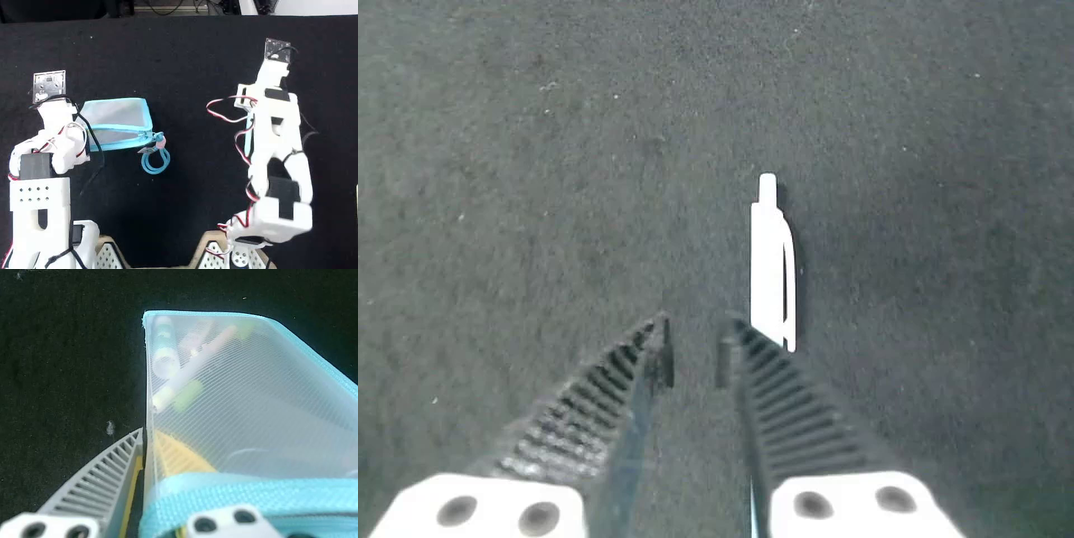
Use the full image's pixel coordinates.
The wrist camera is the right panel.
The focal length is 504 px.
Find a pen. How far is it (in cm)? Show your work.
Position in the image: (771, 263)
Edges: (751, 262), (793, 262)
Size in the image = 793 - 751 = 42 px
Actual size ≈ 1.5 cm
Depth = focal length × actual size / size in the image = 504 × 1.5 / 42 = 18.0 cm
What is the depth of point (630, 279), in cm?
18.5
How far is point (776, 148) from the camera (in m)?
0.182
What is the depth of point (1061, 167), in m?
0.173
